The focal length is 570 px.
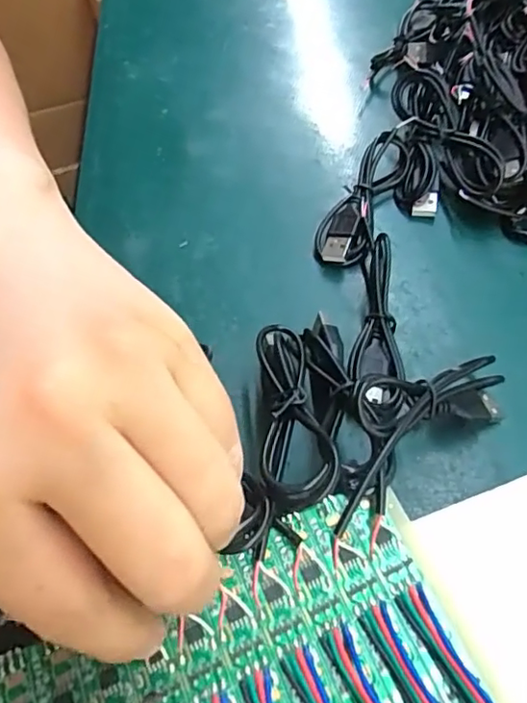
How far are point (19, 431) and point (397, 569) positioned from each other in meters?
0.117

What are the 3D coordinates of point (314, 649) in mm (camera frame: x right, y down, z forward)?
(14, 81, 165)

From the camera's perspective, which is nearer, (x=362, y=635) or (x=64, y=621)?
(x=64, y=621)

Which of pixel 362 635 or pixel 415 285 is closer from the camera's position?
pixel 362 635

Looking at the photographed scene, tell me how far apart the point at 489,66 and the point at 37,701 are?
0.317 m

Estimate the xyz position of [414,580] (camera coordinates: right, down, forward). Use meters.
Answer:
(0.044, 0.066, 0.173)

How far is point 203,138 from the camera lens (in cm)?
32.3

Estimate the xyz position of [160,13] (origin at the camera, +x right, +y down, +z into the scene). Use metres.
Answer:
(-0.072, -0.237, 0.384)

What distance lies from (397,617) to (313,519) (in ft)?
0.116

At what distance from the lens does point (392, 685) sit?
0.160m

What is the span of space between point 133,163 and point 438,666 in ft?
0.903

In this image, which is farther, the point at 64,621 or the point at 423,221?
the point at 423,221

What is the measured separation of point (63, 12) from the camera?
2.271 feet

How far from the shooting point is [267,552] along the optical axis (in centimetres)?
17.8

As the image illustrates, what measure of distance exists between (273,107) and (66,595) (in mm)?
288

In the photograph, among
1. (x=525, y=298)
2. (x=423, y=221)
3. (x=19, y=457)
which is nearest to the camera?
(x=19, y=457)

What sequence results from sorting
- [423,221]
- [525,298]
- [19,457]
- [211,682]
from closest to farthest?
[19,457] → [211,682] → [525,298] → [423,221]

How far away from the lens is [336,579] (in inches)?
6.86

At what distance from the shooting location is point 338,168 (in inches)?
11.90

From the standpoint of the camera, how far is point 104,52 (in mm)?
363

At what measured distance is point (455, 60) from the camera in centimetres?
32.6

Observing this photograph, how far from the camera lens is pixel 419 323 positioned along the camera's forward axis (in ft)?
0.859

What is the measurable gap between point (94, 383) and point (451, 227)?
22.6 centimetres
